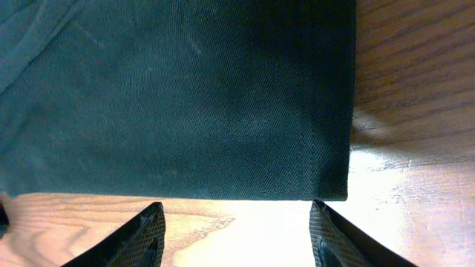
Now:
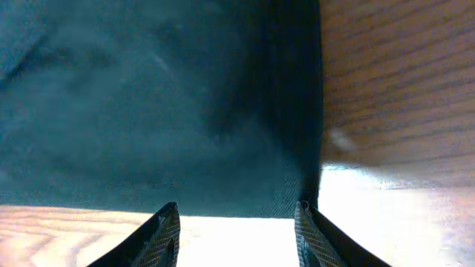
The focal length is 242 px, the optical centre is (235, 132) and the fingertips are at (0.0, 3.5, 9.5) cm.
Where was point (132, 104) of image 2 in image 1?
[161, 91]
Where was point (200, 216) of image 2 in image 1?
[227, 199]
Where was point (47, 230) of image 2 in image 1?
[82, 221]
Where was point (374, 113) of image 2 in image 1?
[399, 88]
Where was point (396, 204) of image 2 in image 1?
[425, 180]
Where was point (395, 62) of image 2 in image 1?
[422, 33]
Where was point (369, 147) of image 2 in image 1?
[395, 123]
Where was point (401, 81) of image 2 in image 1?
[427, 52]
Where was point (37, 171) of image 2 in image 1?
[70, 158]
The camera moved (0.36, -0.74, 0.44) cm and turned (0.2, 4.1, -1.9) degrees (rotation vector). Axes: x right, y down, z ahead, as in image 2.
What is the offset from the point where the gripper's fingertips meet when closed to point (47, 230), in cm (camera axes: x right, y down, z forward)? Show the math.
In image 1: (82, 221)
Lens distortion: small
With the camera's turn undone = (82, 221) rotated by (-0.2, -4.1, 1.9) degrees = (53, 221)
Disparity in y = 221 - 230 = -9 px, too small to triangulate
Depth ≈ 24.2 cm
Right of the camera ≈ -19.1 cm
Down from the camera ≈ 9.9 cm
Offset = (right, down, depth) - fingertips = (-19.1, 9.9, 24.2) - (0.0, 3.5, 9.5) = (-19.1, 6.4, 14.7) cm
Between the fingers? no
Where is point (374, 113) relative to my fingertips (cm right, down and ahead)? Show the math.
In image 1: (399, 88)
Lens distortion: small
With the camera's turn undone = (399, 88) rotated by (-0.2, -4.1, 1.9) degrees = (376, 96)
Disparity in y = 96 - 113 = -17 px
Pixels from centre = 96 - 132 = -36 px
Depth = (focal length * move down - pixels from centre * move ahead) / disparity = (242 * (-0.74) - (-36) * 0.44) / (-17) = (-179.08 - (-15.84)) / (-17) = -163.24 / (-17) = 9.6 cm
Right of the camera = (x - centre x) * depth / focal length = (374 - 235) * 9.6 / 242 = 5.5 cm
Down from the camera = (y - centre y) * depth / focal length = (113 - 132) * 9.6 / 242 = -0.8 cm
Offset = (right, down, depth) - fingertips = (5.5, -0.8, 9.6) - (0.0, 3.5, 9.5) = (5.5, -4.3, 0.1) cm
Between the fingers? no
